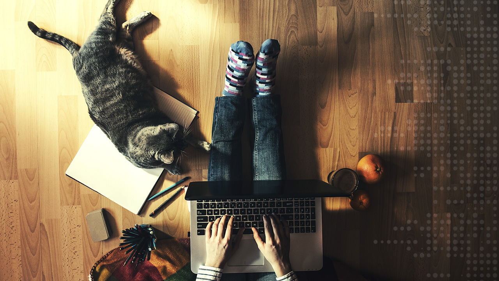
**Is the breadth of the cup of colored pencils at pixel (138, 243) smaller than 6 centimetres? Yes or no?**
no

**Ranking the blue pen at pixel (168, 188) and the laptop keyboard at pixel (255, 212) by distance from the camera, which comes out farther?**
the blue pen

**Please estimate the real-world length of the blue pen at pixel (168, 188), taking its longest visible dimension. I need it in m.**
about 0.160 metres

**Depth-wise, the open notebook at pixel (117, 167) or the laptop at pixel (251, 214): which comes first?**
the laptop

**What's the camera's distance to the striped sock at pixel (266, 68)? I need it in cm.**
about 93.1 centimetres

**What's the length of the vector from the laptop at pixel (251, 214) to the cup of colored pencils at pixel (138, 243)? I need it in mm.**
about 362 millimetres

